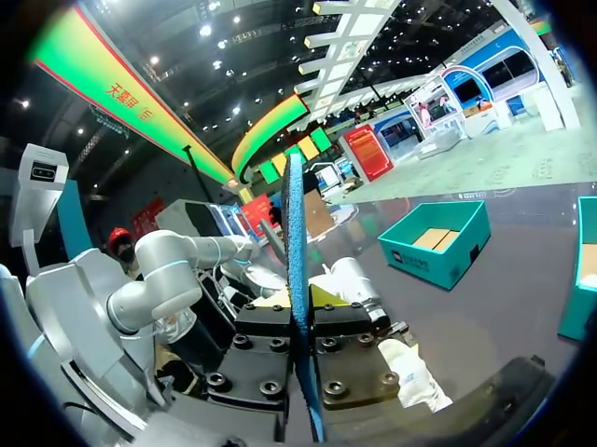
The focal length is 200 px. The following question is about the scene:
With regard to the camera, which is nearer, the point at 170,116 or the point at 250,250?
the point at 250,250

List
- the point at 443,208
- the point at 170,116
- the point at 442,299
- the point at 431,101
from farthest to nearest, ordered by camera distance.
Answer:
1. the point at 431,101
2. the point at 170,116
3. the point at 443,208
4. the point at 442,299

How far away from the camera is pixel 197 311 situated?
5.645 feet

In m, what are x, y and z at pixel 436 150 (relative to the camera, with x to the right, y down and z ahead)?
(4.650, -2.237, 5.495)

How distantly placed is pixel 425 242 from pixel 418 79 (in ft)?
36.874

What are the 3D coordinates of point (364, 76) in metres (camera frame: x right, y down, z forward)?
(2.856, -6.390, 7.229)

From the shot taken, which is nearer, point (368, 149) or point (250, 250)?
point (250, 250)

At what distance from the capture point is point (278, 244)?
3373 millimetres

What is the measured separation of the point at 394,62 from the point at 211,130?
9074 mm

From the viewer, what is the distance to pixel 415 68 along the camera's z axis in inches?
270.48

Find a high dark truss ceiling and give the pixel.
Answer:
(410, 48)

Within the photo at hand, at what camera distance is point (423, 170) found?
189.65 inches

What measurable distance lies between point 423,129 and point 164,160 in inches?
409.42

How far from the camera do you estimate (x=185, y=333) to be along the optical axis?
1.010m

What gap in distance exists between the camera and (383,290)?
2.147 feet

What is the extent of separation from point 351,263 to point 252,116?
8754 mm

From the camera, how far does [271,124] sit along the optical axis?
7169 millimetres

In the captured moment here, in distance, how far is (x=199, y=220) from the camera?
534.3cm
